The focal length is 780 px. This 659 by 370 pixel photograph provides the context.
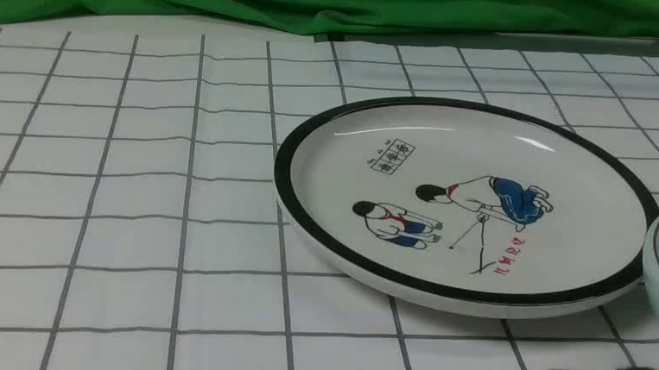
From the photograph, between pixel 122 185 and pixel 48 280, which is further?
pixel 122 185

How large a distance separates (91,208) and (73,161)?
0.150 ft

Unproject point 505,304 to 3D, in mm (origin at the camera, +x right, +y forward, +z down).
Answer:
(70, 312, 48)

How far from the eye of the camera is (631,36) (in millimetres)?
643

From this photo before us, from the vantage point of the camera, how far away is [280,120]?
1.550 ft

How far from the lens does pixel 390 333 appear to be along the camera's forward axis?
0.323 meters

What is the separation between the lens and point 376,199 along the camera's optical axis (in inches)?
15.57

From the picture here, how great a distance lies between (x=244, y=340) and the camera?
312mm

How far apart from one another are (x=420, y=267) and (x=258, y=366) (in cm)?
9.3

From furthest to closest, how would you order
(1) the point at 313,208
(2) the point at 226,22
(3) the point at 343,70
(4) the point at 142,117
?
(2) the point at 226,22, (3) the point at 343,70, (4) the point at 142,117, (1) the point at 313,208

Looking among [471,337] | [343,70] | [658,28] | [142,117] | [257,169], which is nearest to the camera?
[471,337]

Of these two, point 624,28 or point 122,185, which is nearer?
point 122,185

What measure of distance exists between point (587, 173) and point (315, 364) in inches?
7.88

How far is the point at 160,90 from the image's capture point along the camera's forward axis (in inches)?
19.33

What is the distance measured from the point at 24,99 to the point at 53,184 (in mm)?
98

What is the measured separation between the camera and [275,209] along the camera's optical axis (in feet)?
1.285

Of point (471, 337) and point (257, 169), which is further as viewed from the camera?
point (257, 169)

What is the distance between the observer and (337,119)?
432mm

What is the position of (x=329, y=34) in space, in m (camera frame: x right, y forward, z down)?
(0.000, 0.593, -0.112)

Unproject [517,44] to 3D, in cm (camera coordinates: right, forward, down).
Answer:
(14.3, 60.9, -10.7)

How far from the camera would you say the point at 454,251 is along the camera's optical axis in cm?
36.6

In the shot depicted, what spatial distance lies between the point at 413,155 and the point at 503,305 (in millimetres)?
141

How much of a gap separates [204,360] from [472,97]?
11.60 inches
